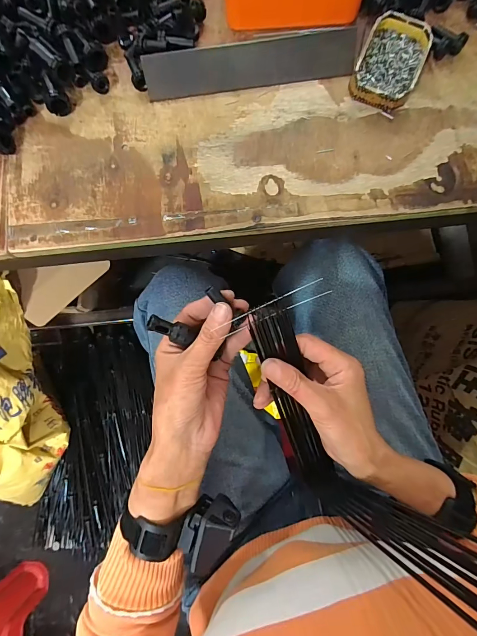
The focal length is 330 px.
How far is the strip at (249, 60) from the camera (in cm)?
33.9
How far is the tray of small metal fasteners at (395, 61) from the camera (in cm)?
33.5
